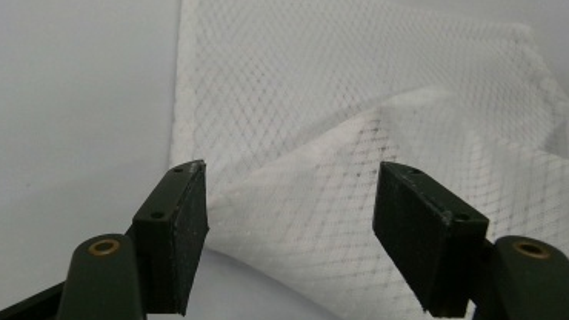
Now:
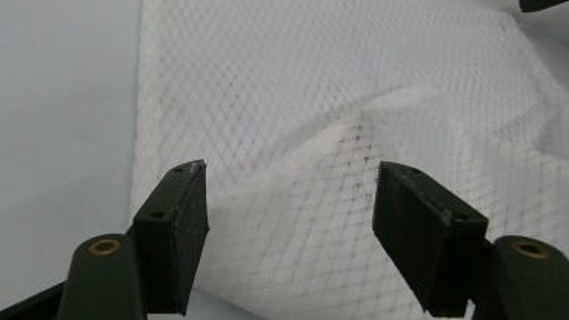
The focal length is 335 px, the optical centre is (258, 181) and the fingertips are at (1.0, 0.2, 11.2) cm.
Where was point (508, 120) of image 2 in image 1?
[515, 125]
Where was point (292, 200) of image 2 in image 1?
[315, 182]
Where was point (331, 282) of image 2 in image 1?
[342, 269]
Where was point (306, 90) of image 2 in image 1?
[327, 89]
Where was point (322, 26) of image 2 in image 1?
[342, 33]
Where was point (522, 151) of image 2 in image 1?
[529, 151]
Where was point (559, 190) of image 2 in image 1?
[562, 186]
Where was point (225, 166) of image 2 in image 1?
[252, 153]
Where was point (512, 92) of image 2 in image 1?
[520, 101]
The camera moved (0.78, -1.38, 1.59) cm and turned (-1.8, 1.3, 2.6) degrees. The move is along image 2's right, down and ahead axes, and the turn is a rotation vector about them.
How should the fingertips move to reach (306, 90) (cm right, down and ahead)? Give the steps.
Match in image 1: (327, 89)
Lens distortion: small
Without the rotation = (327, 89) rotated by (1.8, -1.3, -2.6) degrees = (315, 75)
Parallax in y = 75 − 90 = -15 px
Pixels from centre = 75 − 181 = -106 px
Depth = (focal length × move down − pixels from centre × move ahead) ÷ parallax = (335 × (-1.38) − (-106) × 1.59) ÷ (-15) = (-462.3 − (-168.54)) ÷ (-15) = -293.76 ÷ (-15) = 19.6 cm
Right of the camera = (x − centre x) × depth ÷ focal length = (306 − 258) × 19.6 ÷ 335 = 2.8 cm
Down from the camera = (y − centre y) × depth ÷ focal length = (90 − 181) × 19.6 ÷ 335 = -5.3 cm
Offset = (right, down, depth) − fingertips = (2.8, -5.3, 19.6) − (1.0, 0.2, 11.2) = (1.8, -5.5, 8.4) cm
Would the fingertips close on that exact spot? no
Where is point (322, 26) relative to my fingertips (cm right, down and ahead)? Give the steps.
Match in image 1: (342, 33)
Lens distortion: small
Without the rotation = (342, 33) rotated by (1.8, -1.3, -2.6) degrees = (328, 18)
Parallax in y = 18 − 26 = -8 px, too small to triangulate
Estimated depth ≈ 22.0 cm
Right of the camera = (x − centre x) × depth ÷ focal length = (322 − 258) × 22.0 ÷ 335 = 4.2 cm
Down from the camera = (y − centre y) × depth ÷ focal length = (26 − 181) × 22.0 ÷ 335 = -10.2 cm
Offset = (right, down, depth) − fingertips = (4.2, -10.2, 22.0) − (1.0, 0.2, 11.2) = (3.2, -10.4, 10.8) cm
Would the fingertips close on that exact spot? no
